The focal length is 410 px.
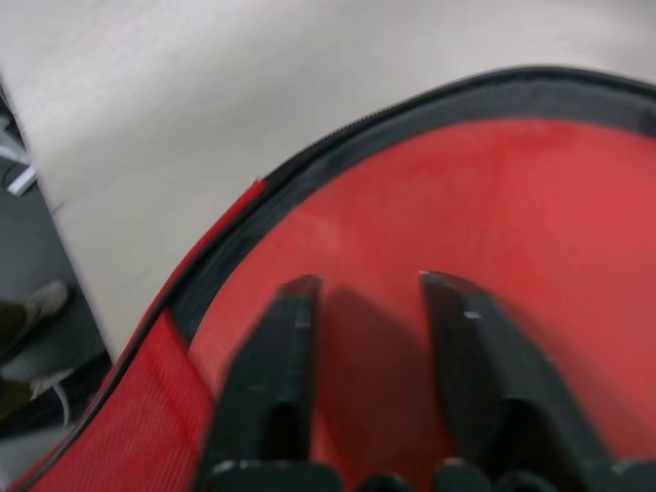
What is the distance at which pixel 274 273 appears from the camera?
11.3 cm

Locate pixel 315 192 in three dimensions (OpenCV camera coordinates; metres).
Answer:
(-0.003, -0.017, 0.124)

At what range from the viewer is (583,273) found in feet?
0.332

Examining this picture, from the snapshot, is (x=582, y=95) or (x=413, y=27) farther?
(x=413, y=27)

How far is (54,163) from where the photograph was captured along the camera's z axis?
193 mm

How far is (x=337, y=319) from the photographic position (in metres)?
0.105

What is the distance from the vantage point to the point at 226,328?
10.6 centimetres

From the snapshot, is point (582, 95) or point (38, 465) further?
point (582, 95)

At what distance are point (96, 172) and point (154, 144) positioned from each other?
0.029 meters

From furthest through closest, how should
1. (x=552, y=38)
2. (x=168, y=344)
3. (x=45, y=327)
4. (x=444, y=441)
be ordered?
(x=45, y=327) > (x=552, y=38) > (x=168, y=344) > (x=444, y=441)

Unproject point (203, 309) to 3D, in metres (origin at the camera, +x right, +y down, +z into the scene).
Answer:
(-0.033, 0.017, 0.111)

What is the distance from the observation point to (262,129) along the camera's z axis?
0.171 meters

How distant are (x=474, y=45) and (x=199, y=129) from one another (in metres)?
0.126

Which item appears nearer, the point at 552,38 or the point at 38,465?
the point at 38,465

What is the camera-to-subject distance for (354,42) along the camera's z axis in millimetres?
189

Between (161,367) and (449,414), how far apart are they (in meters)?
0.070

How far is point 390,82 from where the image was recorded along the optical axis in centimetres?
17.1

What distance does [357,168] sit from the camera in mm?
126

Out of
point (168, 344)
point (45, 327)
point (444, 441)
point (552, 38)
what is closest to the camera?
point (444, 441)

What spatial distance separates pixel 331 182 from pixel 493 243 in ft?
0.163

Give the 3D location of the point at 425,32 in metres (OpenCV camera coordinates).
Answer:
(0.047, -0.098, 0.184)

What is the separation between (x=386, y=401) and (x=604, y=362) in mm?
50

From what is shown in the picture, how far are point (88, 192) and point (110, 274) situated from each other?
0.049m
